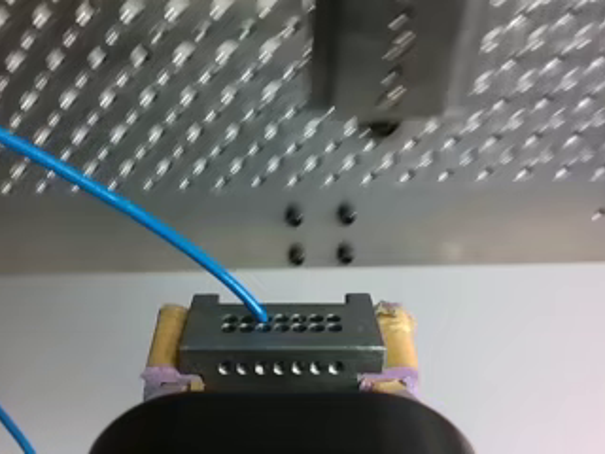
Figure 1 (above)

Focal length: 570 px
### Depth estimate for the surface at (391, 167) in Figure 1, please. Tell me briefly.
About 12.5 in.

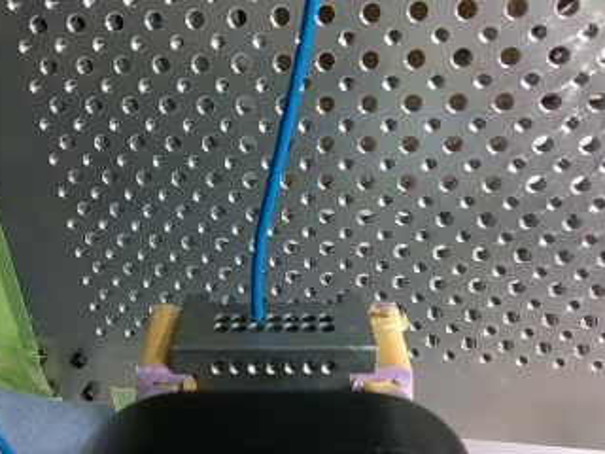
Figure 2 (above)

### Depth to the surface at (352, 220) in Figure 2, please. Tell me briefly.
About 11.9 in.

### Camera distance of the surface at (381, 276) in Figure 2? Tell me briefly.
It's 12.5 in away.

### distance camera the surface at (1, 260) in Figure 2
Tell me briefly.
Roughly 13.6 in.

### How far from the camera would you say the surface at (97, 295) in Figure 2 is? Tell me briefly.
About 13.7 in.

